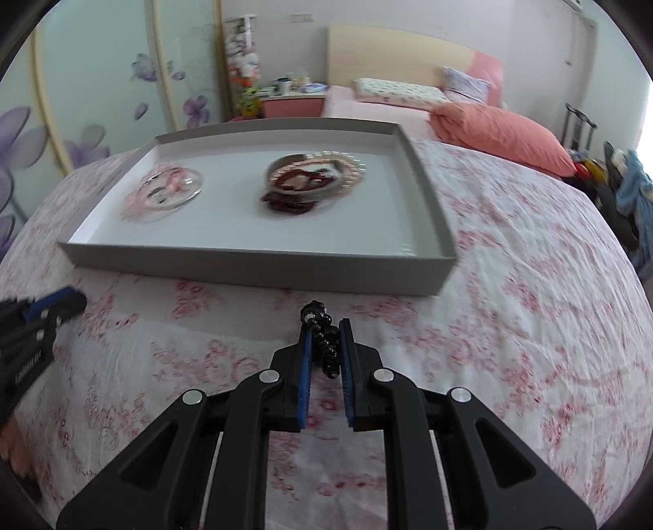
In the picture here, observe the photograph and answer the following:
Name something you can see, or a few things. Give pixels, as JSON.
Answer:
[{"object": "pearl strand", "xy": [314, 179]}]

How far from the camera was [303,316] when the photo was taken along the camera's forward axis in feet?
0.368

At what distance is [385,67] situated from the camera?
1474 mm

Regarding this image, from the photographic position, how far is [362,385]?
0.071m

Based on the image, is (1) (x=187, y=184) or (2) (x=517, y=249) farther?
(1) (x=187, y=184)

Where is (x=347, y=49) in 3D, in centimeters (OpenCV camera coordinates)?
(15.8, -163.8, 138.8)

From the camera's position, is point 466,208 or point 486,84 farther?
point 486,84

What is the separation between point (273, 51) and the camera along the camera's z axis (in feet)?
4.771

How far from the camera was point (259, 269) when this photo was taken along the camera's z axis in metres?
0.129

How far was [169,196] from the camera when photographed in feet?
0.682

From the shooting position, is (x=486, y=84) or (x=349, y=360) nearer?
(x=349, y=360)

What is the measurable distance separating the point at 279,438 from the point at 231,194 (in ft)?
0.633

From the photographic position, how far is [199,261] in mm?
128

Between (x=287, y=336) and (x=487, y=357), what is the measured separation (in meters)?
0.115

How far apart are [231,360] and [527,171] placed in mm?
446

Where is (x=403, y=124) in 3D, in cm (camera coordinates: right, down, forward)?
(40.2, -73.6, 113.2)

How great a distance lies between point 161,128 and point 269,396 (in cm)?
163.7

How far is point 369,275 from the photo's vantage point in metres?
0.128
